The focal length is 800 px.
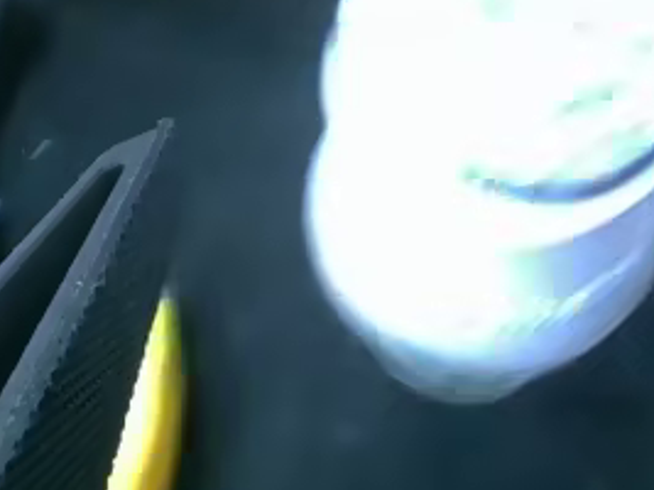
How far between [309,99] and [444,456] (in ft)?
0.324

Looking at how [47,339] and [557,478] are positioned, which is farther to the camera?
[557,478]

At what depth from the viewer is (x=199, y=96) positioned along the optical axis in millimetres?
220

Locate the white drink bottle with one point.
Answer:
(518, 128)

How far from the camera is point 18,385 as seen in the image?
83 mm

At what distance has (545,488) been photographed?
0.187m

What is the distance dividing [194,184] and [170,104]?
25 mm

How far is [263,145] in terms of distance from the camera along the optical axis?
0.214 metres

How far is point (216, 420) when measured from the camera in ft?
0.661

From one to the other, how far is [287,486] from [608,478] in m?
0.076

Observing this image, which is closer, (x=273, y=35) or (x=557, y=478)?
(x=557, y=478)

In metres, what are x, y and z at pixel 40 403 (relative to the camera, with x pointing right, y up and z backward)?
(-0.027, -0.015, -0.081)

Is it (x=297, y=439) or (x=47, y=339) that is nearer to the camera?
(x=47, y=339)

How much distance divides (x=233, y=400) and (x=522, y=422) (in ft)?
0.232

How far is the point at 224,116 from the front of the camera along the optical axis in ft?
0.714

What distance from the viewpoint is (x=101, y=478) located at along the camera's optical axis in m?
0.097

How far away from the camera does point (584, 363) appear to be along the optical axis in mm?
192

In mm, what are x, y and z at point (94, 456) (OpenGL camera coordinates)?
(-26, -24, -95)
